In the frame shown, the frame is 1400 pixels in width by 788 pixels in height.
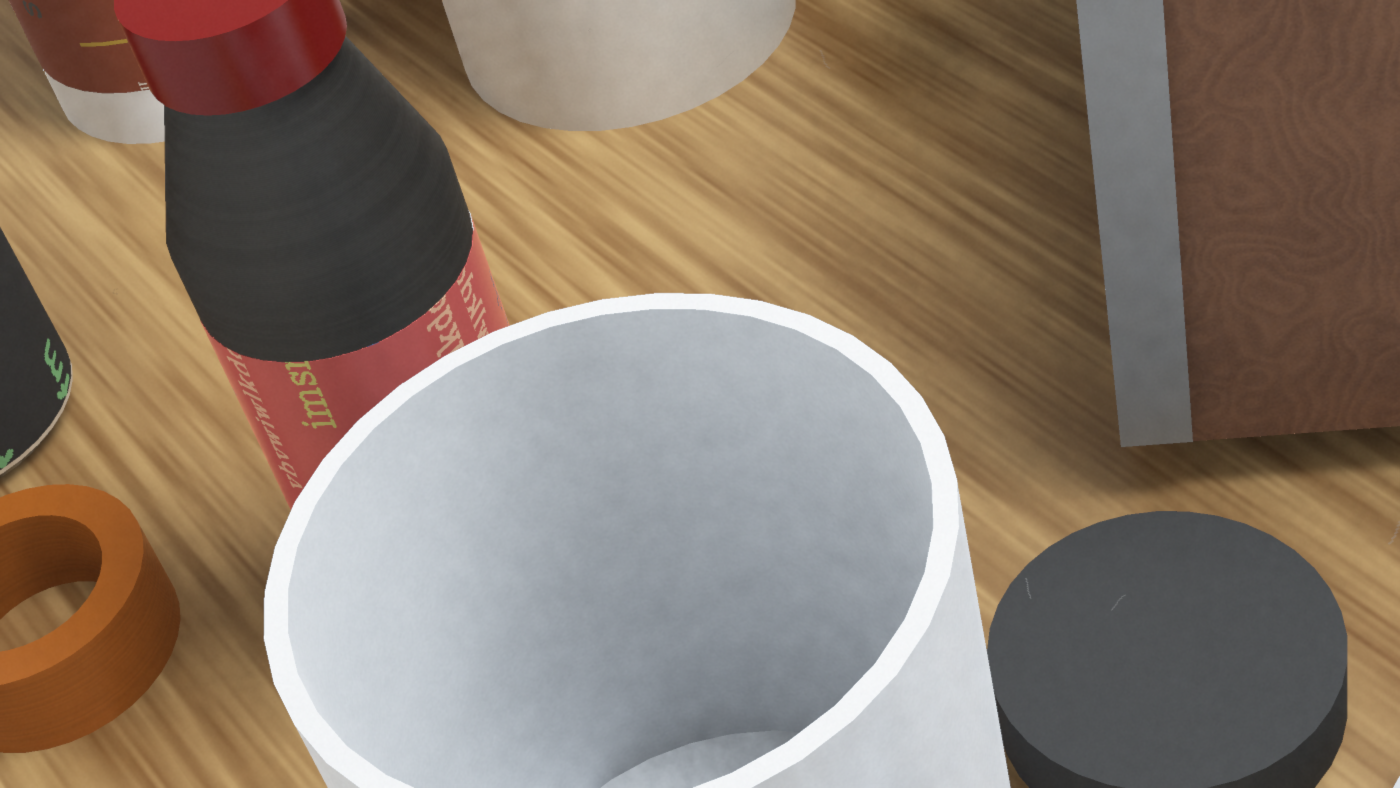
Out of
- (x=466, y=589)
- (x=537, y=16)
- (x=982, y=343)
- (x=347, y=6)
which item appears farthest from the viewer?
(x=347, y=6)

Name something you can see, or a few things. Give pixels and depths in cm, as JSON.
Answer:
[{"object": "cap", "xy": [1169, 659], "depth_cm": 35.9}]

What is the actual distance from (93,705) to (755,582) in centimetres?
13.2

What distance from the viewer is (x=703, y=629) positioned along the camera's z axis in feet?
1.179

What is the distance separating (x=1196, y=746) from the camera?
346 millimetres

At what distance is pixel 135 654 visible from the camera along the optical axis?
0.411 meters

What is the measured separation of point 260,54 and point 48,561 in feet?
0.503

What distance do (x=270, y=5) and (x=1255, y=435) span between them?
0.592 ft

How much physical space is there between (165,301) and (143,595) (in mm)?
101

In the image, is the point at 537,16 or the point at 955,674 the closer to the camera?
the point at 955,674

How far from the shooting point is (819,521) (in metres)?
0.332

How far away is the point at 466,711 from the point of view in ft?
1.122

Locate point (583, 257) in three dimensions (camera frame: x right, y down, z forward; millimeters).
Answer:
(-24, -28, 477)

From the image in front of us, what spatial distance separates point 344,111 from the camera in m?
0.332

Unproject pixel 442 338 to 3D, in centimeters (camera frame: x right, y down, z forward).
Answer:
(-3.9, -0.9, 35.4)

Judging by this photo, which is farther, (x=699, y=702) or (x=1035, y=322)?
(x=1035, y=322)

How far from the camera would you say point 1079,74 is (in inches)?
19.18

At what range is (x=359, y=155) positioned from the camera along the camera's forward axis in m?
0.334
